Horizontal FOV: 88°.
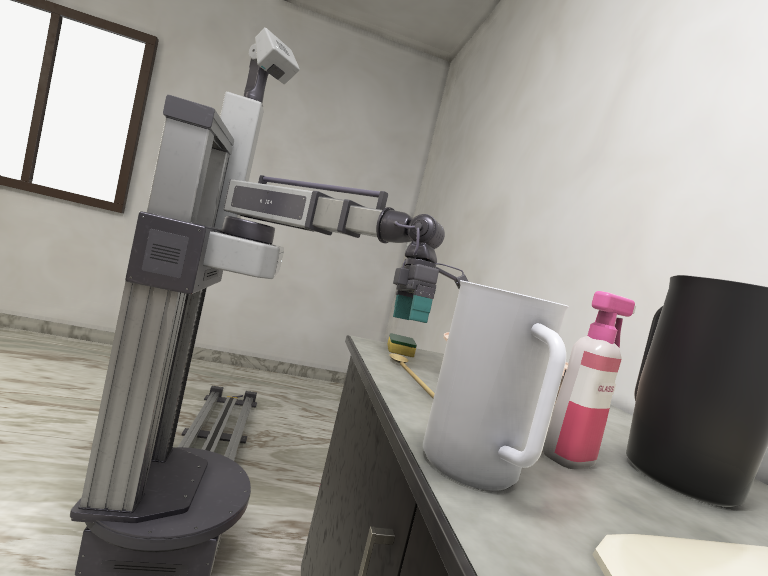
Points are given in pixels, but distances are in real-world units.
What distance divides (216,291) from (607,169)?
2661 millimetres

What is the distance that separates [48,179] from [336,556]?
3.17m

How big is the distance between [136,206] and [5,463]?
1875 mm

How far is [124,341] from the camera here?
96.1 centimetres

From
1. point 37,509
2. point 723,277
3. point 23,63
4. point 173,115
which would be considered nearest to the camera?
point 723,277

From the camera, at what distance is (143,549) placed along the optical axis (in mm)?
965

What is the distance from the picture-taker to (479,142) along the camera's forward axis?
2188 millimetres

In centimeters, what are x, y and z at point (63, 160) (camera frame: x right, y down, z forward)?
(-216.6, -86.2, 268.7)

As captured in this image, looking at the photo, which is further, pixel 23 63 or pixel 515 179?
pixel 23 63

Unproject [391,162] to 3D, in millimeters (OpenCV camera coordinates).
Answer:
(59, -992, 3142)

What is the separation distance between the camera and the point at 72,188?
2715mm

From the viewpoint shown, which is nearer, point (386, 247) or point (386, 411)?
point (386, 411)

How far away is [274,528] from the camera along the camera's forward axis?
1.43 metres

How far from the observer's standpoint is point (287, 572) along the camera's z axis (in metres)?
1.25

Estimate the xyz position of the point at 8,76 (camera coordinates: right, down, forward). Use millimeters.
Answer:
(-2435, -1371, 2578)

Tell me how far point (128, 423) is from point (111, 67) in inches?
109.27

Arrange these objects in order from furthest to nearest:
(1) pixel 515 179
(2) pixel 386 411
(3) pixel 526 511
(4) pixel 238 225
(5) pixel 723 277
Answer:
(1) pixel 515 179 → (4) pixel 238 225 → (5) pixel 723 277 → (2) pixel 386 411 → (3) pixel 526 511

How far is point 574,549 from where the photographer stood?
347 mm

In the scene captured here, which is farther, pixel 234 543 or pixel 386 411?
pixel 234 543

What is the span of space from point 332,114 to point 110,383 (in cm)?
258.4

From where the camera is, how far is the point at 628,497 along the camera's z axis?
18.76 inches

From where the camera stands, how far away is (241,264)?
102.6cm

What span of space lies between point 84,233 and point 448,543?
330.2 cm
